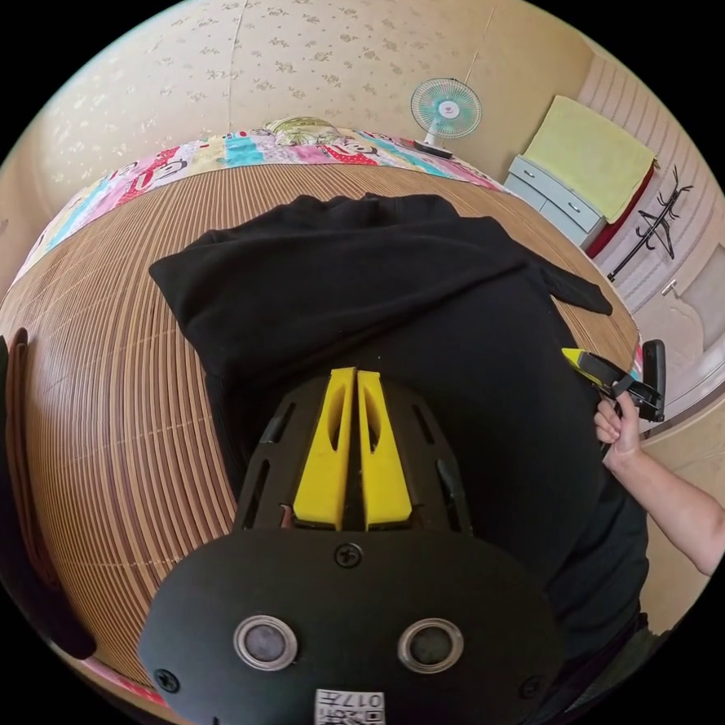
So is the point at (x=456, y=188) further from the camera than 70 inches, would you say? no
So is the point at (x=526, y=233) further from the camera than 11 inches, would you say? yes
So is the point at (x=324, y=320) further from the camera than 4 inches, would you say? yes
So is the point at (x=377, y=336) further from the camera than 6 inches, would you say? yes
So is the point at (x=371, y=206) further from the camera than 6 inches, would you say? yes
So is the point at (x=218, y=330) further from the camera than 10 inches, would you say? no
